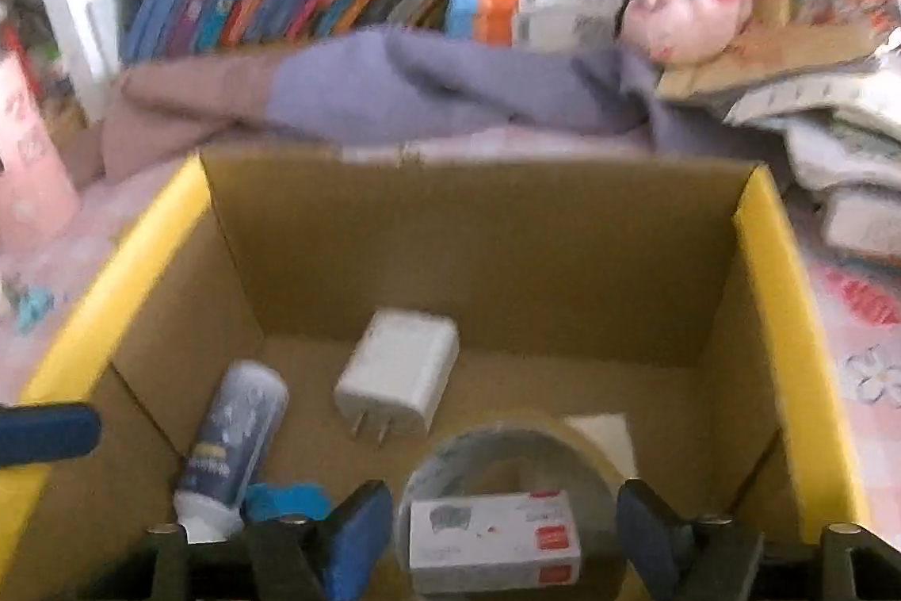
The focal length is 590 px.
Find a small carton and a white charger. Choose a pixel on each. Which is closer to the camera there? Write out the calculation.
Small carton: at (518, 541), depth ≈ 16.0 cm
White charger: at (395, 376), depth ≈ 26.3 cm
Comparison: 16.0 < 26.3
Closer to the camera: small carton
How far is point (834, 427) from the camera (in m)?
0.131
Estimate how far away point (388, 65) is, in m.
0.438
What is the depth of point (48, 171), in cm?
37.5
